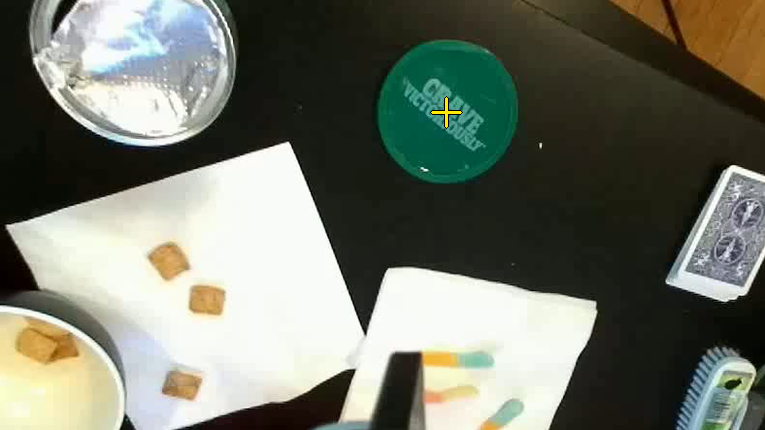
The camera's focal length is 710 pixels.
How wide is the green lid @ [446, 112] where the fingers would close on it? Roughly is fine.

9 cm

